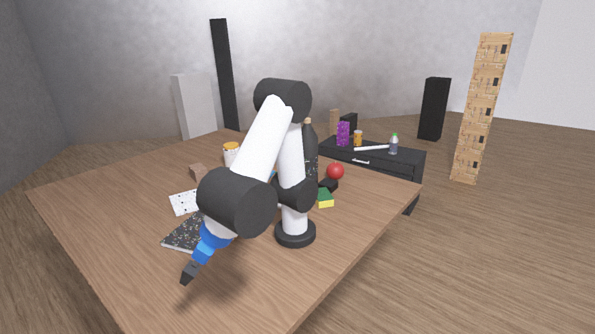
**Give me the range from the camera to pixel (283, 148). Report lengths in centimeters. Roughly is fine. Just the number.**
83

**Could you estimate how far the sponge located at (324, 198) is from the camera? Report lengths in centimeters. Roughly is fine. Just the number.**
117

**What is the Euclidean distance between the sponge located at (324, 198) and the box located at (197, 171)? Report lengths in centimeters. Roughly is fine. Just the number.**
61

